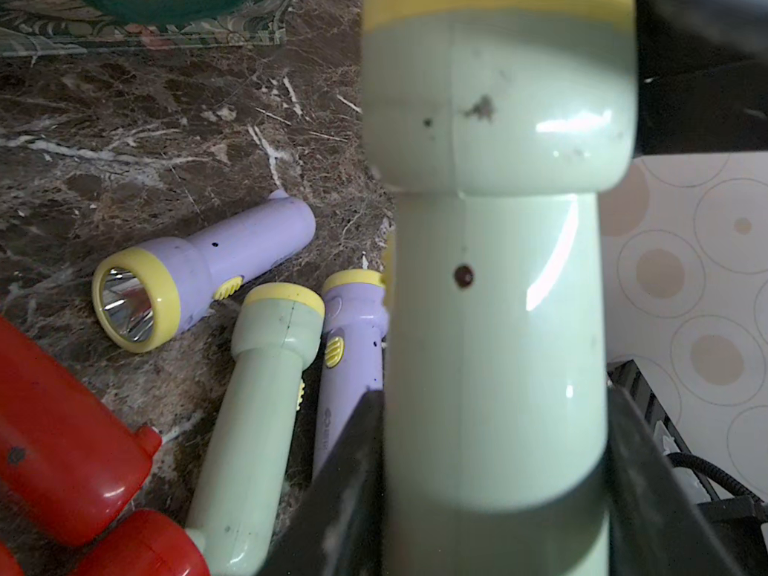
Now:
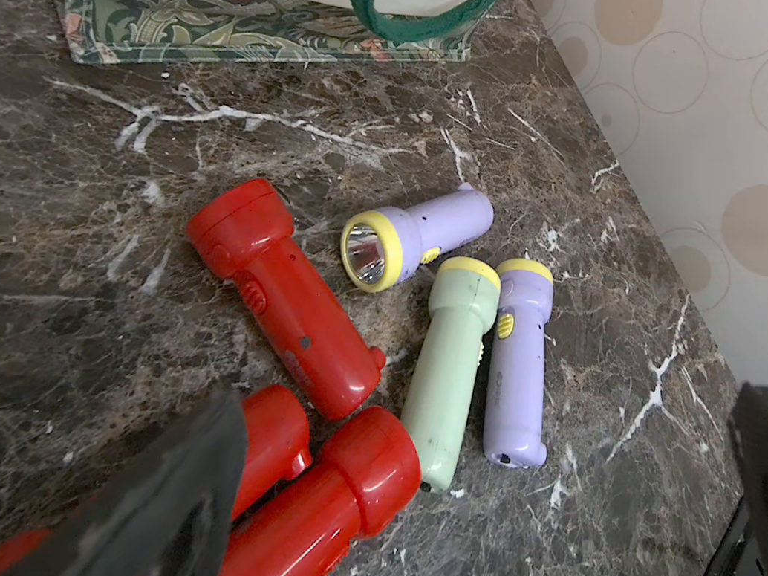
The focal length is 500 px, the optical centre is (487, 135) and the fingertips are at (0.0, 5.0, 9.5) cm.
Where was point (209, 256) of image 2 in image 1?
out of view
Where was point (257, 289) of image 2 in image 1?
out of view
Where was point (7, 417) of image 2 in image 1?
out of view
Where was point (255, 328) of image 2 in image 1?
out of view
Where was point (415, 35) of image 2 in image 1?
[180, 14]
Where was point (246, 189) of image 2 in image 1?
out of view
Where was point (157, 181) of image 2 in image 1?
out of view
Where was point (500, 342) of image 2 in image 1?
[328, 372]
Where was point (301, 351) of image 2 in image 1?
[11, 467]
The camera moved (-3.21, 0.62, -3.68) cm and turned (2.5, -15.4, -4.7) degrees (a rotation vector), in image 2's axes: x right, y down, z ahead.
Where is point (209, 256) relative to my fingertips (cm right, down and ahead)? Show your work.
In image 1: out of view, so can't triangulate
Depth ~ 24.3 cm
Right of the camera ~ -13.5 cm
Down from the camera ~ 5.5 cm
Offset = (right, down, depth) - fingertips = (-13.5, 5.5, 24.3) - (0.0, 5.0, 9.5) = (-13.5, 0.5, 14.8) cm
Would closing now pinch that exact spot? no
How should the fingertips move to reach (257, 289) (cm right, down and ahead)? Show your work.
In image 1: out of view, so can't triangulate
Depth ~ 24.6 cm
Right of the camera ~ -11.3 cm
Down from the camera ~ 7.1 cm
Offset = (right, down, depth) - fingertips = (-11.3, 7.1, 24.6) - (0.0, 5.0, 9.5) = (-11.3, 2.1, 15.1) cm
Would closing now pinch that exact spot? no
